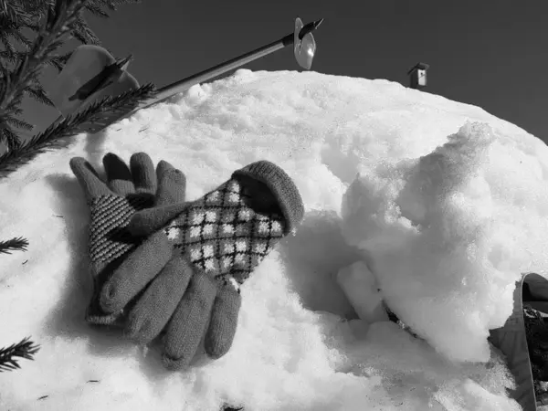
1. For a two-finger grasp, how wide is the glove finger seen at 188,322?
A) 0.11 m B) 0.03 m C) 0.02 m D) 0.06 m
B) 0.03 m
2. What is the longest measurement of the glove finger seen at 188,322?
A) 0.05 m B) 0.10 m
B) 0.10 m
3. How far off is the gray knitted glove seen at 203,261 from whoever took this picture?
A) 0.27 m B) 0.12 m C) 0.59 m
C) 0.59 m
